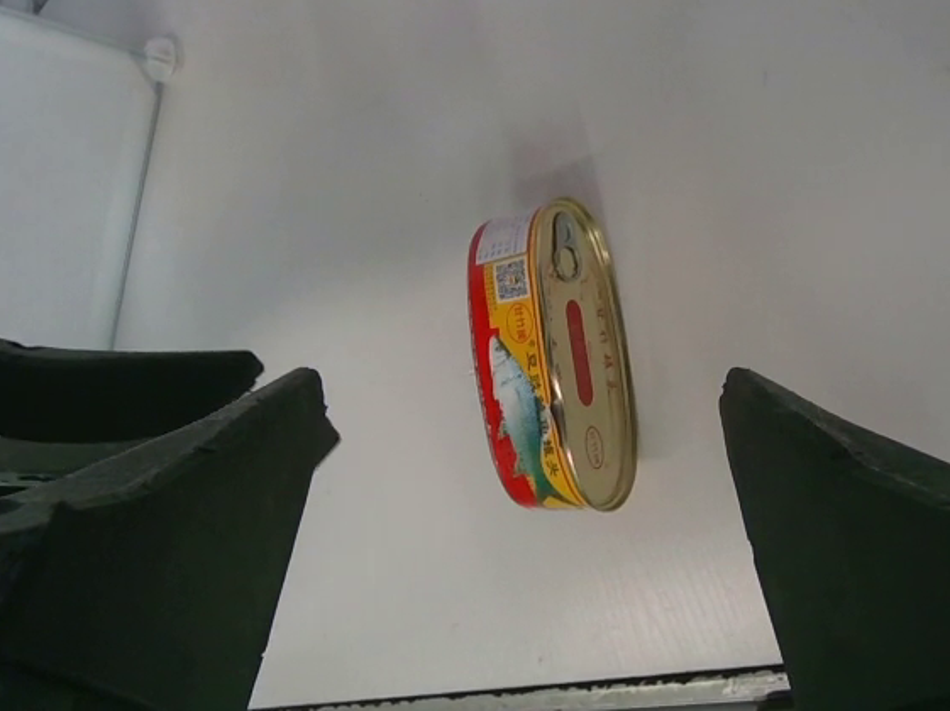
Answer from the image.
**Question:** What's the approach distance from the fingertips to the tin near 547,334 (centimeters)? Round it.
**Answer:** 9 centimeters

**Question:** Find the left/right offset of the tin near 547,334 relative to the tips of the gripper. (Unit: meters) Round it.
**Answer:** 0.01 meters to the right

